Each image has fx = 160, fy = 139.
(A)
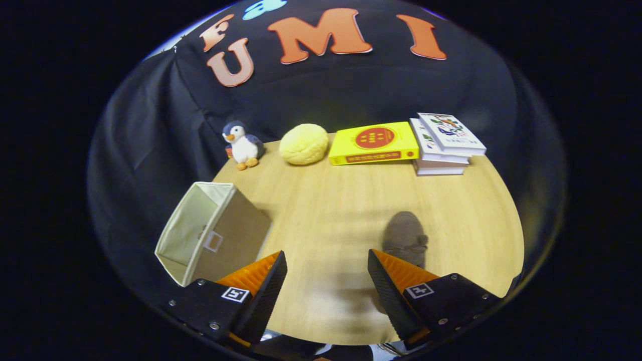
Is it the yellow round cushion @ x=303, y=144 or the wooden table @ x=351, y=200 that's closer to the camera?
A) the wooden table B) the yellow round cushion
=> A
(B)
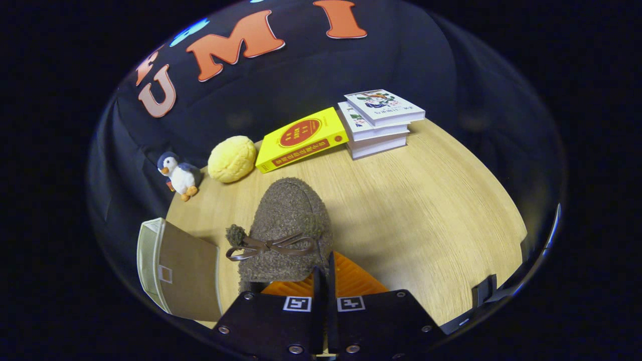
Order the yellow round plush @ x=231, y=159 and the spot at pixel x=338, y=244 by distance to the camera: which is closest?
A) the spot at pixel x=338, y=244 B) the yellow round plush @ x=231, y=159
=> A
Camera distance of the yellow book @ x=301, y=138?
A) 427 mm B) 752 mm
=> A
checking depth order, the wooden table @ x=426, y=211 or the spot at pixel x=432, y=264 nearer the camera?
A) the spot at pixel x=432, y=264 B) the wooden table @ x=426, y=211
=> A
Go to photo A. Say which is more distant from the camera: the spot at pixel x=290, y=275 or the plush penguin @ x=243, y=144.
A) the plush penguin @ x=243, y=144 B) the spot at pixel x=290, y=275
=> A
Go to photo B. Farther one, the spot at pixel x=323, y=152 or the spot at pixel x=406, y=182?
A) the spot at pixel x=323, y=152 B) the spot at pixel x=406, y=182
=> A
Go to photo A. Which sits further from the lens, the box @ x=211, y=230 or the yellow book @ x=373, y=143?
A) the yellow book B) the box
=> A
